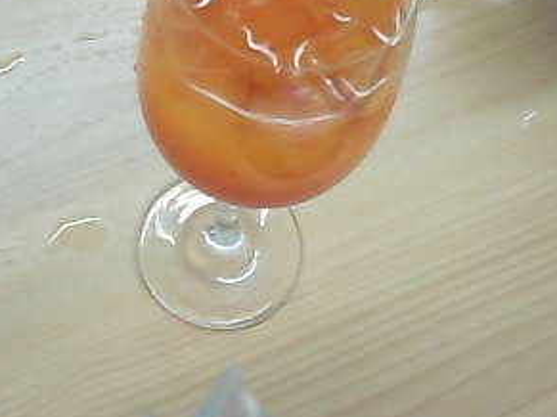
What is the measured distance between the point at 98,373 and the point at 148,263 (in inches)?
2.00

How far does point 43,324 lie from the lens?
0.365 metres

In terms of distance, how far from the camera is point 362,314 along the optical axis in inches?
15.24

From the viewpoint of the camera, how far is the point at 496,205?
0.418 metres

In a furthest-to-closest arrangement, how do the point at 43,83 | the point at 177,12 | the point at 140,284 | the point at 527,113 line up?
1. the point at 527,113
2. the point at 43,83
3. the point at 140,284
4. the point at 177,12

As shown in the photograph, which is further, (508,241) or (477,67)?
(477,67)

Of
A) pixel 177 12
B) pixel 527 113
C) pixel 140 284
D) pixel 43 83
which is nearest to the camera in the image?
pixel 177 12

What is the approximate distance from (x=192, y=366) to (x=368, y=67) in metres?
0.187

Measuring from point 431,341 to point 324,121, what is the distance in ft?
0.623

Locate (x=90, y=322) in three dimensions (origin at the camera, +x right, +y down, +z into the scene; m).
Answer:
(-0.079, 0.048, 0.369)

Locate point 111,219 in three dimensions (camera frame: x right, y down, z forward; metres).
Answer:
(-0.074, 0.005, 0.387)

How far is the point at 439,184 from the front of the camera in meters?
0.418

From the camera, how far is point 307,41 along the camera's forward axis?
22.2 cm

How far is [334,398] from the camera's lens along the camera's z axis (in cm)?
37.1

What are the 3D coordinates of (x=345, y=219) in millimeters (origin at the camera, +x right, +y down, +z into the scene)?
(31, 5, 404)

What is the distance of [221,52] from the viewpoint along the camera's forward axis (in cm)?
21.3

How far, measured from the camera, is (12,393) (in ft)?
1.159

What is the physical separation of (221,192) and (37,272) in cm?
15.0

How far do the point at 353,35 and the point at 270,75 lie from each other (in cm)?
2.6

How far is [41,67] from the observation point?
41.2 cm

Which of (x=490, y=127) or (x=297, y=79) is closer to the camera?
(x=297, y=79)

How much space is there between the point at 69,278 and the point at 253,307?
8.0cm

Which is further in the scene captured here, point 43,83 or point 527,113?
point 527,113
